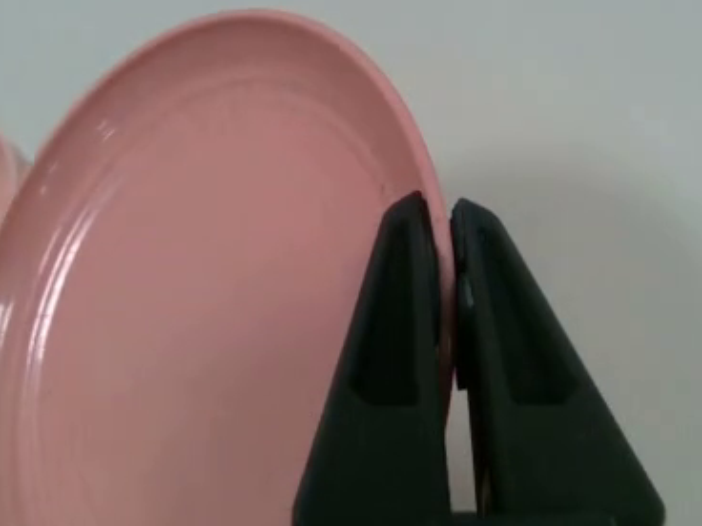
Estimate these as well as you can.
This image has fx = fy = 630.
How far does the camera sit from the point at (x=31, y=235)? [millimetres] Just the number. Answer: 186
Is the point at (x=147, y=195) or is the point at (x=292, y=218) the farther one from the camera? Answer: point at (x=147, y=195)
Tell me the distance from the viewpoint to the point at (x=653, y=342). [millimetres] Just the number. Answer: 188
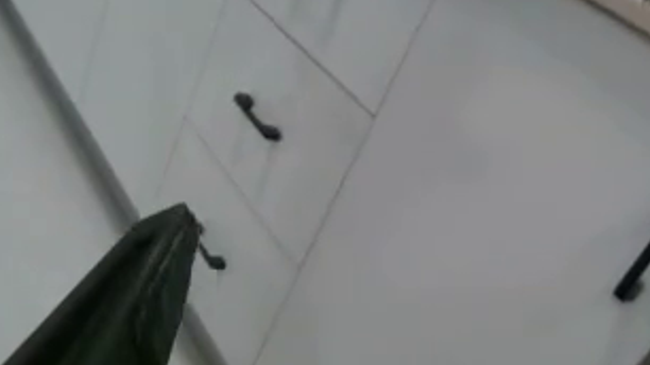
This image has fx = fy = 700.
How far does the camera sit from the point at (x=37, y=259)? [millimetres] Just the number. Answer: 1175
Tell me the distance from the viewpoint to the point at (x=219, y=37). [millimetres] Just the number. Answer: 1103
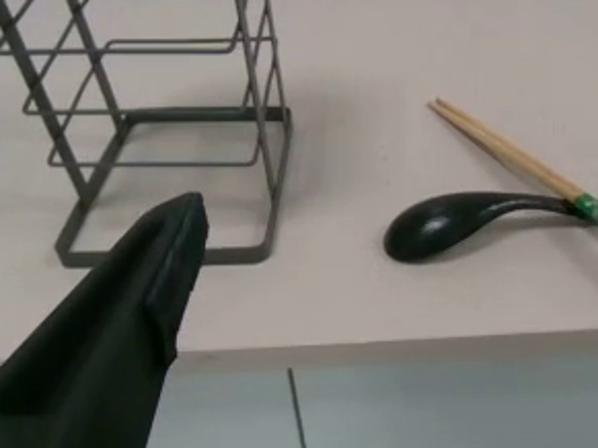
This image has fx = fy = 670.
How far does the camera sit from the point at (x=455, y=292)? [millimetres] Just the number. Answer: 349
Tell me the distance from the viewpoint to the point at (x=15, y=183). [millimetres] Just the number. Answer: 473
